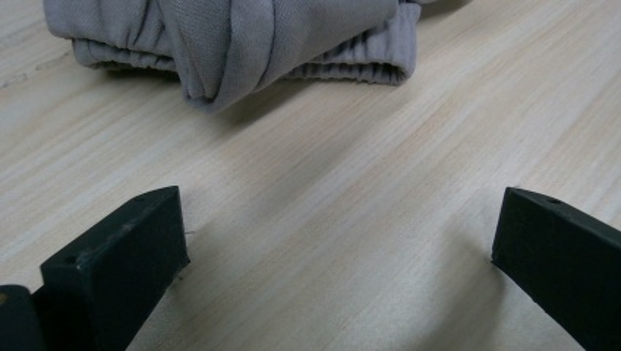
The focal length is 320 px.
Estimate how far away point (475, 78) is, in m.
0.13
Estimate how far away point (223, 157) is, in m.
0.11
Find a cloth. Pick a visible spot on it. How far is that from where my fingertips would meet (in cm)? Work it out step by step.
Where the fingertips would meet: at (324, 161), depth ≈ 10.8 cm
Cloth: at (235, 44), depth ≈ 7.3 cm
Forward = object depth - fingertip depth = 7.3 - 10.8 = -3.5 cm
Right of the fingertips ≈ -2.2 cm
Down from the fingertips ≈ -2.6 cm
Total distance = sqrt(forward^2 + right^2 + down^2) = sqrt((-3.5)^2 + (-2.2)^2 + (-2.6)^2) = 4.9 cm
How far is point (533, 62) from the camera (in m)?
0.13
